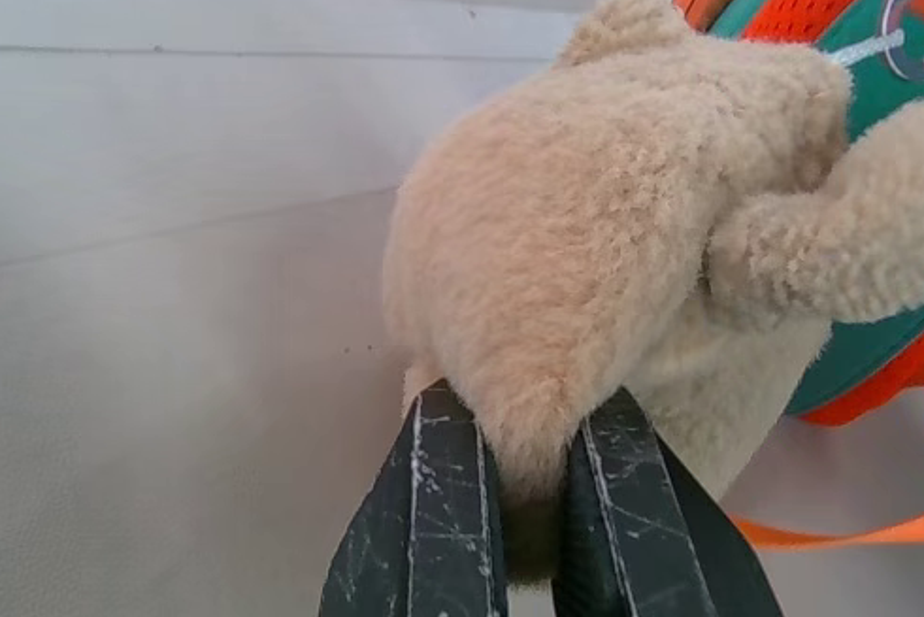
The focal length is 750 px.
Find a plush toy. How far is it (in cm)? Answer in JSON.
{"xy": [655, 221], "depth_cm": 7.8}
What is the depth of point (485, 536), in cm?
6.4
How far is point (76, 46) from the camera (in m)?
0.155
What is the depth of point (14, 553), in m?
0.103
